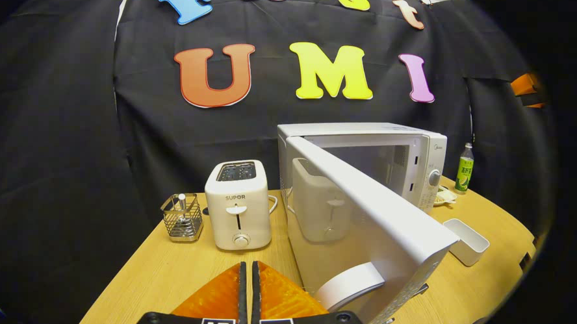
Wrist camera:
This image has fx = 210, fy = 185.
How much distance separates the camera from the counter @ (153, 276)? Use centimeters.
approx. 25.8 centimeters
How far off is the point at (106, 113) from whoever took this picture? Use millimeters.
approx. 488 millimeters
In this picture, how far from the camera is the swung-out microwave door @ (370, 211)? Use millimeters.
approx. 115 millimeters
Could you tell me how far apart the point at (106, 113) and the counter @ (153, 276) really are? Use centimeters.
approx. 62.1 centimeters
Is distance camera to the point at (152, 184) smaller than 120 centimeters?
yes
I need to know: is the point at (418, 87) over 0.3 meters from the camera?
yes
